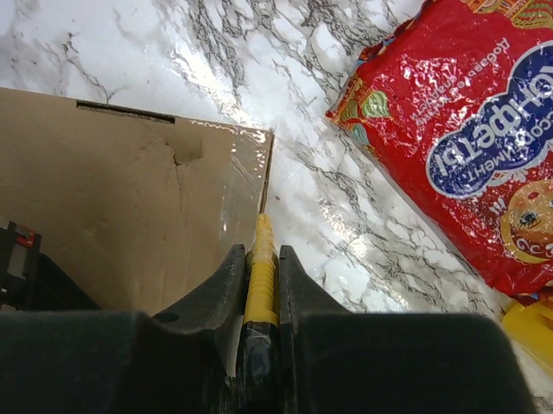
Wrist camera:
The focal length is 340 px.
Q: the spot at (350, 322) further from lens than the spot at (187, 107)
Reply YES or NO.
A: NO
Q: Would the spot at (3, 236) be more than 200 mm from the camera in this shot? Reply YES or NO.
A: NO
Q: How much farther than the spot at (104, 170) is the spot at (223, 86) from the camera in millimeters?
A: Looks like 70 mm.
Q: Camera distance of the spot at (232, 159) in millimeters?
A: Looks like 200 mm.
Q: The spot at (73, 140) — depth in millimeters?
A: Its depth is about 195 mm.
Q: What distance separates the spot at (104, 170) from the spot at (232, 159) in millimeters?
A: Approximately 75 mm.
